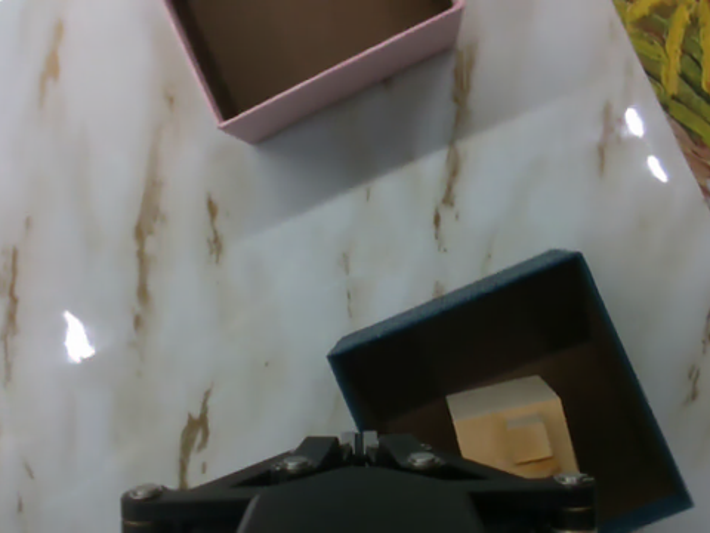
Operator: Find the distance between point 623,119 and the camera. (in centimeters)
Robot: ~40.7 centimeters
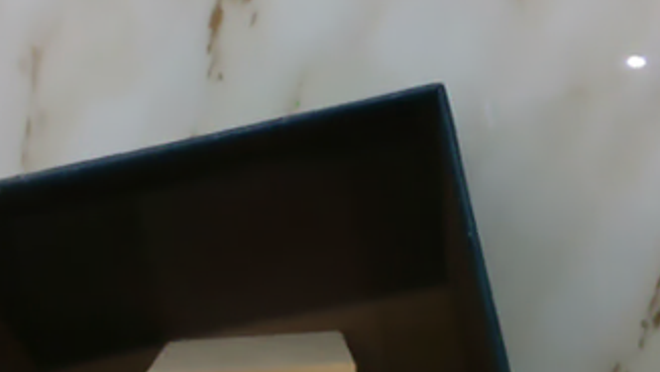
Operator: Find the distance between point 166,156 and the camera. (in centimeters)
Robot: ~25.0 centimeters
